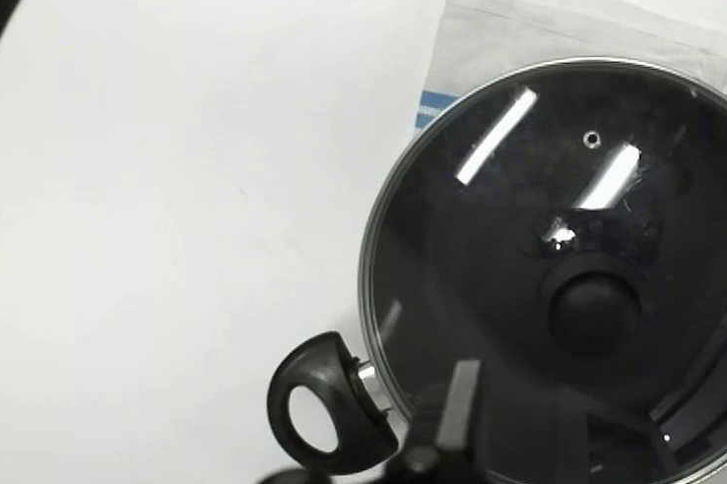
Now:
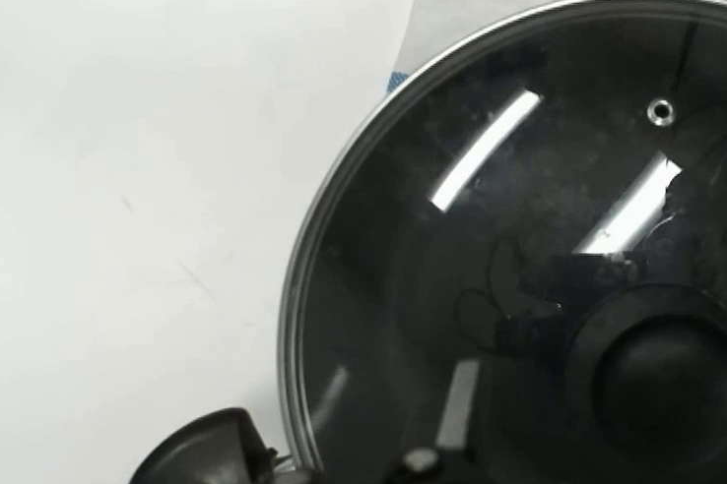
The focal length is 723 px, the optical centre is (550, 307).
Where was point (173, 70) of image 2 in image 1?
[267, 92]
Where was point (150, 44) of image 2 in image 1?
[250, 74]
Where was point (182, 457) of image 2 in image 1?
[302, 363]
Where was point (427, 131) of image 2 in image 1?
[447, 148]
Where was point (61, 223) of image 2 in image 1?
[197, 206]
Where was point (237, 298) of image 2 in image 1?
[322, 255]
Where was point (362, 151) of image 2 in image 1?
[406, 165]
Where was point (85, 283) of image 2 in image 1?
[216, 248]
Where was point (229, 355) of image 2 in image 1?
[318, 296]
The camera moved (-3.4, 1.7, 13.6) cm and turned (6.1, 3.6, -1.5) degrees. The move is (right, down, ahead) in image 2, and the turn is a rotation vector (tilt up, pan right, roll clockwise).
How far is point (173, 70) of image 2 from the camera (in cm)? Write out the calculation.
Same point in image 1: (267, 92)
Lens distortion: small
Corrected for the turn = (267, 92) rotated by (-6.1, -3.6, 1.5) degrees = (226, 161)
Disparity in y = 161 - 70 = 91 px
Pixels from centre = 161 - 307 = -146 px
Depth = (focal length · move down - pixels from centre · move ahead) / disparity = (723 · 1.7 - (-146) · 13.6) / 91 = (1229.1 - (-1985.6)) / 91 = 3214.7 / 91 = 35.3 cm
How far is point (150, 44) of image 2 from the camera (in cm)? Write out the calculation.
Same point in image 1: (250, 74)
Lens distortion: small
Corrected for the turn = (250, 74) rotated by (-6.1, -3.6, 1.5) degrees = (210, 143)
Disparity in y = 143 - 44 = 99 px
Pixels from centre = 143 - 307 = -164 px
Depth = (focal length · move down - pixels from centre · move ahead) / disparity = (723 · 1.7 - (-164) · 13.6) / 99 = (1229.1 - (-2230.4)) / 99 = 3459.5 / 99 = 34.9 cm
